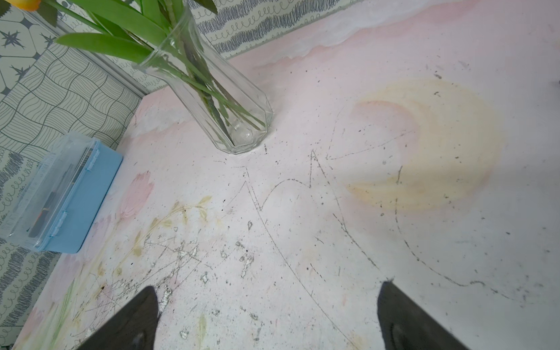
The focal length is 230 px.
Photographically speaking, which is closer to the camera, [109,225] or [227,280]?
[227,280]

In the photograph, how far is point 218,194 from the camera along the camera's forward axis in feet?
1.164

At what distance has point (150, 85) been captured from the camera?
741 millimetres

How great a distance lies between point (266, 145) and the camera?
34.8 centimetres

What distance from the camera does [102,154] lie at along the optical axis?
0.551 meters

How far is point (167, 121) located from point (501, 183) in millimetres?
610

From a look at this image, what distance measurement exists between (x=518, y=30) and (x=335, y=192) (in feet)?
0.764

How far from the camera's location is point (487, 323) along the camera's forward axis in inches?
6.64

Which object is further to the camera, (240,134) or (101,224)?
(101,224)

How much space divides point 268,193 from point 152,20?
217 mm

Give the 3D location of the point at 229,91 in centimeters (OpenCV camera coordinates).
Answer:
(-6.7, -10.2, 29.0)

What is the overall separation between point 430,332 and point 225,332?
0.793ft

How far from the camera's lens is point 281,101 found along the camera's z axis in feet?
1.225

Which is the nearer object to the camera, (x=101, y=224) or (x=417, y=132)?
(x=417, y=132)

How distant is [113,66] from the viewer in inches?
26.91

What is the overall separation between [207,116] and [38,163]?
597mm

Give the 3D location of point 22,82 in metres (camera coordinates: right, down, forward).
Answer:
(-0.664, -0.223, 0.529)

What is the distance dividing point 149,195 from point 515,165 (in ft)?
1.740

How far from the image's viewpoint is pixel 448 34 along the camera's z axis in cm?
27.5

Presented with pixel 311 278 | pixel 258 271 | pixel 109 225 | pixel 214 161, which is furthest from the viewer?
pixel 109 225

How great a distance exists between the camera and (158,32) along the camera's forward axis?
0.209 m

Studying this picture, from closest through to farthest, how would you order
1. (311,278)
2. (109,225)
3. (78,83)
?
1. (311,278)
2. (109,225)
3. (78,83)

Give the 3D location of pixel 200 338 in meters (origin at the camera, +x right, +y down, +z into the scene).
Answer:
(-0.096, 0.179, 0.266)
